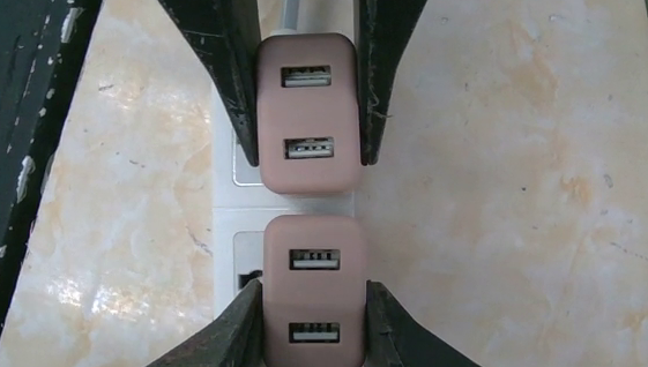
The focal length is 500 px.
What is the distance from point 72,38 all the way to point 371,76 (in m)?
0.146

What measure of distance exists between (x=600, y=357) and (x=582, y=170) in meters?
0.079

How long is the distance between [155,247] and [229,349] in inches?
4.79

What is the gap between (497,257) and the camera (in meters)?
0.203

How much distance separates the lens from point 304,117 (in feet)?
0.414

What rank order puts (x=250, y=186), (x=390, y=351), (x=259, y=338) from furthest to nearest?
(x=250, y=186) > (x=259, y=338) > (x=390, y=351)

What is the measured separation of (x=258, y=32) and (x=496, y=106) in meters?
0.112

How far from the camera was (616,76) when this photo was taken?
20.8 centimetres

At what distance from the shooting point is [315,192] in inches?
5.11

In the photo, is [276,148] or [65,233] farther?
[65,233]

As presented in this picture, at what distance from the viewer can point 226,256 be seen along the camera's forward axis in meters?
0.189

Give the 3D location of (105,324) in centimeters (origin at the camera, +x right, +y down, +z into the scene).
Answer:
(-8.8, 5.7, 19.9)

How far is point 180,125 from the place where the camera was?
0.204 metres

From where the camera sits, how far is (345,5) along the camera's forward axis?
208 millimetres

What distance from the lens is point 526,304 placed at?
0.665 feet

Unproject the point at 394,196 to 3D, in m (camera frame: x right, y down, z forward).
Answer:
(0.029, 0.006, 0.204)

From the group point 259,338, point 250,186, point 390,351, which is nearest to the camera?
point 390,351

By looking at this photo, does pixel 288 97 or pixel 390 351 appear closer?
pixel 390 351

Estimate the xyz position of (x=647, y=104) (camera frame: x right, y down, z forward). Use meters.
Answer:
(0.135, -0.033, 0.208)

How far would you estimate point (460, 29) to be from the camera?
0.208m

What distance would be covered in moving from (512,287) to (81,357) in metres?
0.179

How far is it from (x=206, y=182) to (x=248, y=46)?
9.3cm
